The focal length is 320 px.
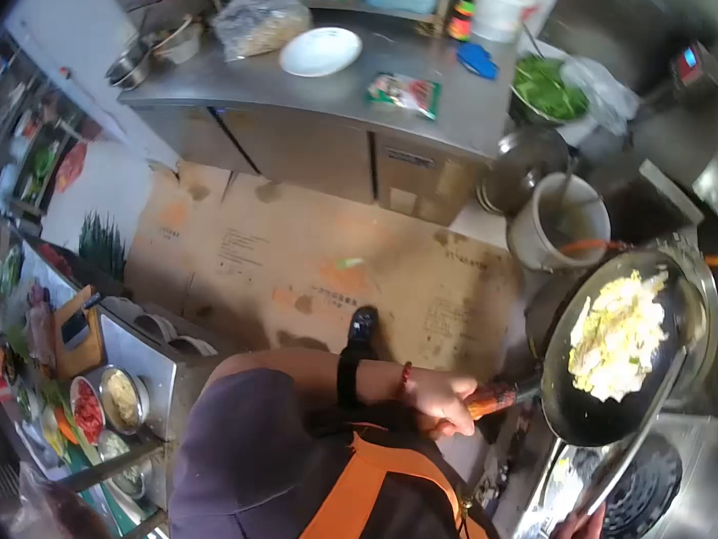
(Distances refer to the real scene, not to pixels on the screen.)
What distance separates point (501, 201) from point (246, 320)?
134.1cm

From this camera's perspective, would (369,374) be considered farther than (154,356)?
No

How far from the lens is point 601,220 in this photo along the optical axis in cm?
103.0

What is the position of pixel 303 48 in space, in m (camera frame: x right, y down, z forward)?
(-0.181, -0.604, 0.711)

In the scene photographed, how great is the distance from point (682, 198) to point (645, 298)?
34.37 inches

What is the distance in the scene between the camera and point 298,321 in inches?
56.71

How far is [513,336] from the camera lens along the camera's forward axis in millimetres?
1351

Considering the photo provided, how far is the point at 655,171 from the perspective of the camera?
747 mm

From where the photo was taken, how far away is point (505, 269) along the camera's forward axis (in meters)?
1.394

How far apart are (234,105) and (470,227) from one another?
1195 mm

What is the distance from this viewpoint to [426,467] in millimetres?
239

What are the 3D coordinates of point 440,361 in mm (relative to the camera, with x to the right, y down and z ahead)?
(362, 421, 1361)

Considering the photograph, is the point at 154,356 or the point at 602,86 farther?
the point at 602,86

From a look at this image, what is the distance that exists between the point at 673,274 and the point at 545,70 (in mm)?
1106

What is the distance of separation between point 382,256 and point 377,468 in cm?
129.8

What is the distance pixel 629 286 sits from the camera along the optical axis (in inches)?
15.89

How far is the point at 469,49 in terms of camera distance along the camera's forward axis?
2.463 feet

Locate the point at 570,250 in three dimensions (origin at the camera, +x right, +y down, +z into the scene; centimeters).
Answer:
(86.6, -8.5, 108.9)

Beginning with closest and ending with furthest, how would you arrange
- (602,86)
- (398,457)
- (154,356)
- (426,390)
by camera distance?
(398,457)
(426,390)
(154,356)
(602,86)

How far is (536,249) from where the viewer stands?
1.131 metres

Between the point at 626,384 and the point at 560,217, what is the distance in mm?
883

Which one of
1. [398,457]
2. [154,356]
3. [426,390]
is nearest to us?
[398,457]
